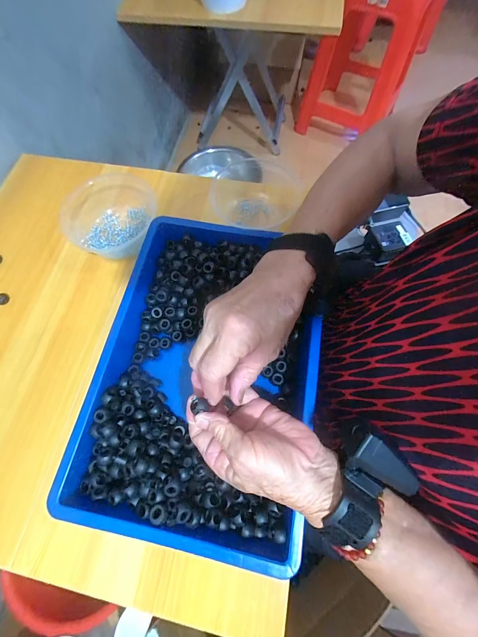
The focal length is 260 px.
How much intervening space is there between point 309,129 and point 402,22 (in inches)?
18.10

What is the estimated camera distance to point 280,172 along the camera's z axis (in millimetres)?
1180

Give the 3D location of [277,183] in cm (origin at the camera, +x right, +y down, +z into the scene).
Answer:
(17.1, -61.1, 119.1)

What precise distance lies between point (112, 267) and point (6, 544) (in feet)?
1.180

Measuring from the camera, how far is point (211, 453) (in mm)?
253

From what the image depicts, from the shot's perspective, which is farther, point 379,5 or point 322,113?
point 322,113

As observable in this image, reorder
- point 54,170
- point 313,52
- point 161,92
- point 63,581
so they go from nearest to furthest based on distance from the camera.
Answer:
1. point 63,581
2. point 54,170
3. point 161,92
4. point 313,52

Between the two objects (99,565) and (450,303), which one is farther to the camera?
(99,565)

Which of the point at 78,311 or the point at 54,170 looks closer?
the point at 78,311

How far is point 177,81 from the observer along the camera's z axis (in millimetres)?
1126

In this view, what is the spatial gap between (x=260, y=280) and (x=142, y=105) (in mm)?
1045

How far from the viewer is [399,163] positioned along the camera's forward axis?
279mm

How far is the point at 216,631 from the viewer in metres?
0.271

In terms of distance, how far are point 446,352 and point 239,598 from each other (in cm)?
33.5

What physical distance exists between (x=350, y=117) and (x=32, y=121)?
1201 millimetres

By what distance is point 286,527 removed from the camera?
260mm

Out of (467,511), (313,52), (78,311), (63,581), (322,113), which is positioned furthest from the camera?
(313,52)

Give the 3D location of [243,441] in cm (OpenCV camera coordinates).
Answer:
(0.3, 10.4, 22.5)

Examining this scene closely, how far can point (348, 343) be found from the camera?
1.117 feet

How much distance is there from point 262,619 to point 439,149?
49.0 cm

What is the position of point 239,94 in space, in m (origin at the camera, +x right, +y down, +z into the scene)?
(0.001, -1.044, 1.220)

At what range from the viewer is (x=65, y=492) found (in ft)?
0.869

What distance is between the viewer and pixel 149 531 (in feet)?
0.808
